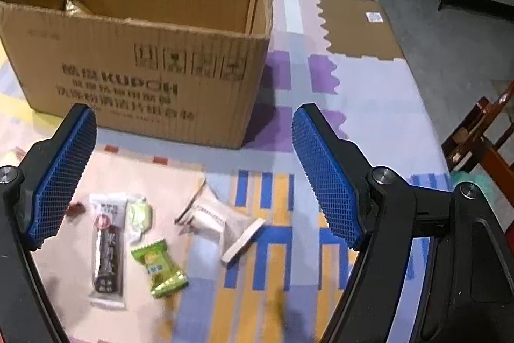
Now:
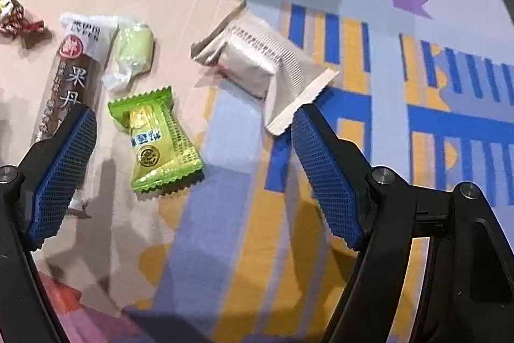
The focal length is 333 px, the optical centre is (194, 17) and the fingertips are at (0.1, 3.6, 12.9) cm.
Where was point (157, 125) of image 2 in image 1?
[160, 261]
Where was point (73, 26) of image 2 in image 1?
[101, 207]
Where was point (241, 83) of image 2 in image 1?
[204, 234]
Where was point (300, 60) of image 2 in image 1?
[239, 219]
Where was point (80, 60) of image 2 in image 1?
[109, 228]
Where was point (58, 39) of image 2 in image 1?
[92, 215]
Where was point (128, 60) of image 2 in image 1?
[137, 224]
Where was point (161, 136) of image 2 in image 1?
[163, 267]
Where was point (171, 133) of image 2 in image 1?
[168, 265]
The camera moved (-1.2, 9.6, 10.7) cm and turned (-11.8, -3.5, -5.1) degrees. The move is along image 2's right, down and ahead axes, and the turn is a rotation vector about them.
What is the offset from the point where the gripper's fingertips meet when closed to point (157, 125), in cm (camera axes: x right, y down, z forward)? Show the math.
In image 1: (160, 261)
Lens distortion: too large to triangulate
Depth by eye ≈ 13.8 cm
Right of the camera ≈ -1.6 cm
Down from the camera ≈ 4.7 cm
Offset = (right, down, depth) - fingertips = (-1.6, 4.7, 13.8) - (0.1, 3.6, 12.9) = (-1.7, 1.1, 0.9) cm
Between the fingers? maybe
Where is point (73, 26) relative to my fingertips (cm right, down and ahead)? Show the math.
In image 1: (101, 207)
Lens distortion: too large to triangulate
Depth by eye ≈ 16.5 cm
Right of the camera ≈ -6.3 cm
Down from the camera ≈ 0.5 cm
Offset = (right, down, depth) - fingertips = (-6.3, 0.5, 16.5) - (0.1, 3.6, 12.9) = (-6.4, -3.1, 3.6) cm
Between the fingers? no
